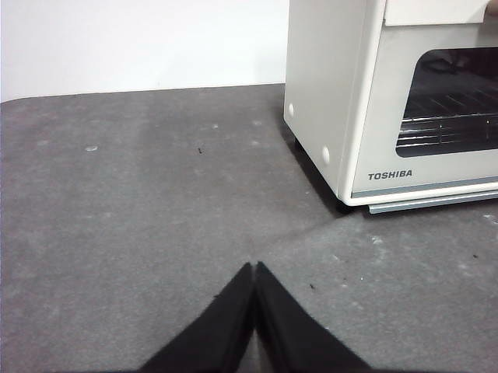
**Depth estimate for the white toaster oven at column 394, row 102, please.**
0.271 m

